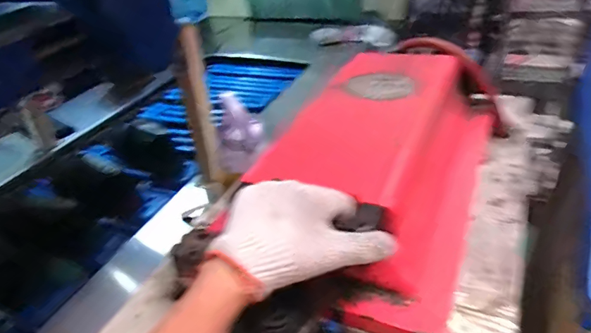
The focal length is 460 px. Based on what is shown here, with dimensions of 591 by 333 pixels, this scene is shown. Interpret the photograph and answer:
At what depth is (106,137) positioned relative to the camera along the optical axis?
134.1cm

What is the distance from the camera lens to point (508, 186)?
66.0 cm

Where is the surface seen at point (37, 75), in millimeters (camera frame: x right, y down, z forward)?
(-396, -140, 689)

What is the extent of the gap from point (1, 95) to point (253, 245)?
57.5 centimetres

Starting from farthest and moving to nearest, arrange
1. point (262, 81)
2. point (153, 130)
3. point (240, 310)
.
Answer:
point (262, 81)
point (153, 130)
point (240, 310)

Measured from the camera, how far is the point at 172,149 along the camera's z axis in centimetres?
122.3

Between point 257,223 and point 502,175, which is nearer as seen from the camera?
point 257,223

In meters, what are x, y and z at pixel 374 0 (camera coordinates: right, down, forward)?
(0.319, -0.675, 1.929)

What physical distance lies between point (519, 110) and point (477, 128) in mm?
197

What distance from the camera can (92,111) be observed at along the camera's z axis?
151.9 cm

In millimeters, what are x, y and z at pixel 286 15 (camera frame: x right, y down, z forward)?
(-45, -711, 2200)

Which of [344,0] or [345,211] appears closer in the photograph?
[345,211]

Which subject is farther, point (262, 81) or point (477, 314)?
point (262, 81)

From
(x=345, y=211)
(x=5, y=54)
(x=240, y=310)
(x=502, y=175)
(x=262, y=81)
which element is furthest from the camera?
(x=262, y=81)

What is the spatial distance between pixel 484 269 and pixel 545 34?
1.771 metres

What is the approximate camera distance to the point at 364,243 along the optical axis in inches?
15.33

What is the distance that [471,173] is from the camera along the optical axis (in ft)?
2.135

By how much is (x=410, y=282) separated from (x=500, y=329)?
0.356ft

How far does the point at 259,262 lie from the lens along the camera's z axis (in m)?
0.363

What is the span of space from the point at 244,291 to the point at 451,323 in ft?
0.744

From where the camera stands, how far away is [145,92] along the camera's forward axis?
1.458 meters

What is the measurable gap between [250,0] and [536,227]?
174.5 cm

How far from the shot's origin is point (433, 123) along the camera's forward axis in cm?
59.9
